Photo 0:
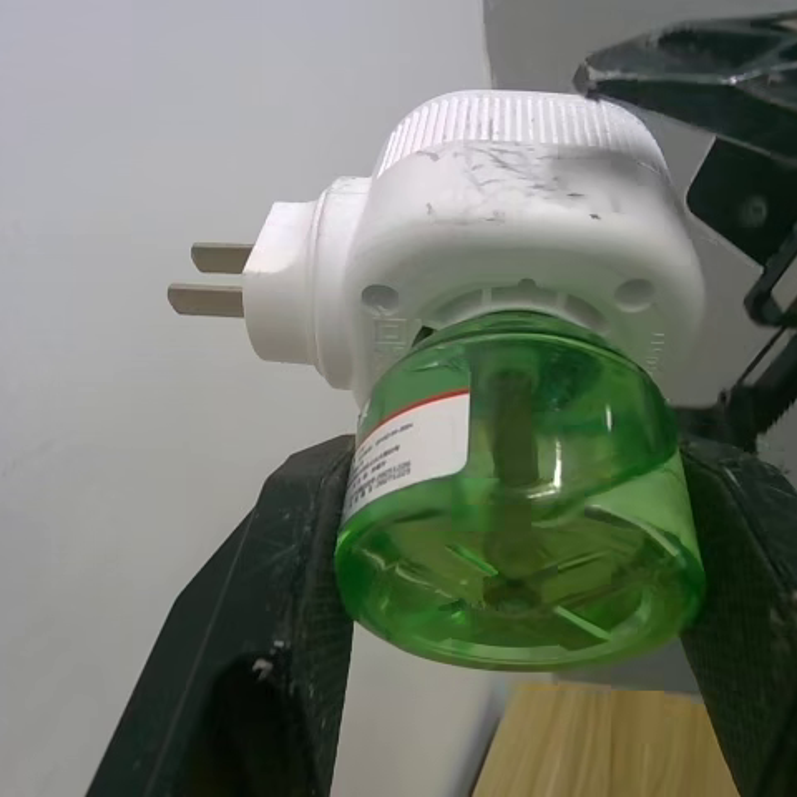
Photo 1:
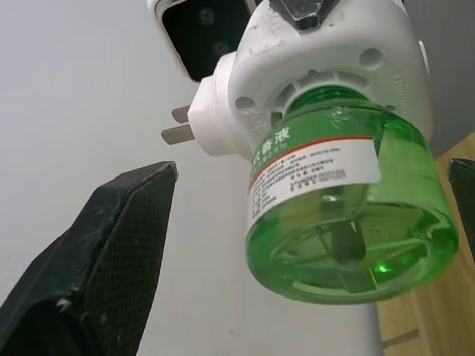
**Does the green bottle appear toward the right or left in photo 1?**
Right

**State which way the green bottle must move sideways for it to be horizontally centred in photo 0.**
Left

